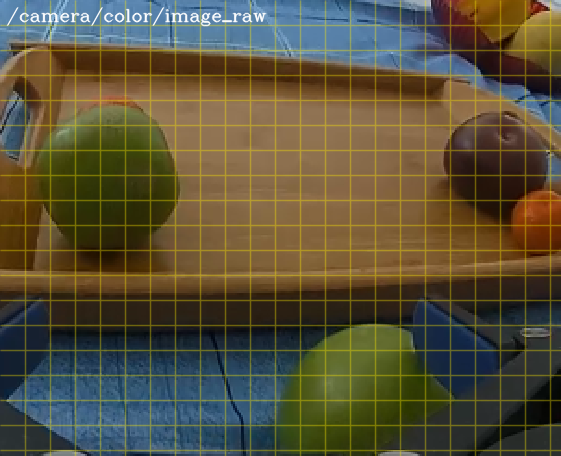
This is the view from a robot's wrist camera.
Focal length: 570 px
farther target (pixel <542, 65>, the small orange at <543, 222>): Pixel <542, 65>
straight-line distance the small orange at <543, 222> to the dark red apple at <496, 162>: 1.8 in
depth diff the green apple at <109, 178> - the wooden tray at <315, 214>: -3.4 in
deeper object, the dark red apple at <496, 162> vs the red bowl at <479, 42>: The red bowl
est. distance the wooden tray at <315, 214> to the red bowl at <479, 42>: 15.7 in
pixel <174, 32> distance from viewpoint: 19.6 in
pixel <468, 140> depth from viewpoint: 12.6 in
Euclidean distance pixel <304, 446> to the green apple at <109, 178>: 4.7 in
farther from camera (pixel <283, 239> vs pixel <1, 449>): Pixel <283, 239>
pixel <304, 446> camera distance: 6.0 in
